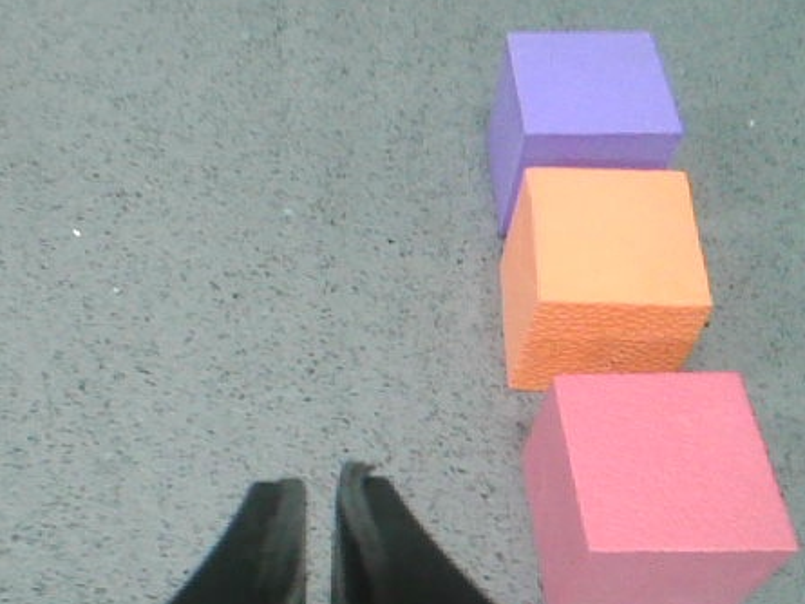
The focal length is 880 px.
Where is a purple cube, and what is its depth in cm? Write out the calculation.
Location: (583, 98)
Endpoints: (489, 136), (675, 108)
Size in pixels = √((675 - 489)² + (136 - 108)²) = 188 px
Real size ≈ 8.1 cm
Distance = focal length × real size / size in pixels = 880 × 8.1 / 188 = 37.9 cm
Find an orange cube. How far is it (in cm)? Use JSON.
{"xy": [603, 266], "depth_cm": 30.8}
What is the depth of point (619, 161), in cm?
35.9
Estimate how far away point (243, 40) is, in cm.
47.4
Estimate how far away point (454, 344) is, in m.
0.363
